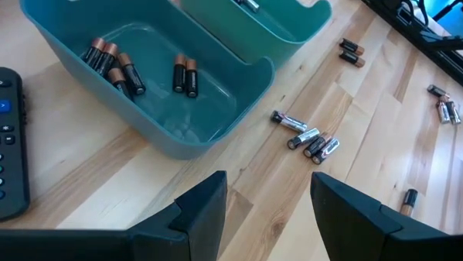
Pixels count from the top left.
For the teal bin seen at column 181, row 122 to end up where the silvery-grey battery seen at column 303, row 139 is, the camera-frame move is 14.8 cm right, 1.8 cm down and 4.3 cm forward.
the depth move for the silvery-grey battery to reach the blue button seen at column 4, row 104, relative to the camera, is closer
To avoid the blue button, the gripper should sidestep right.
Gripper direction (vertical, image) to get away from the blue button: down.
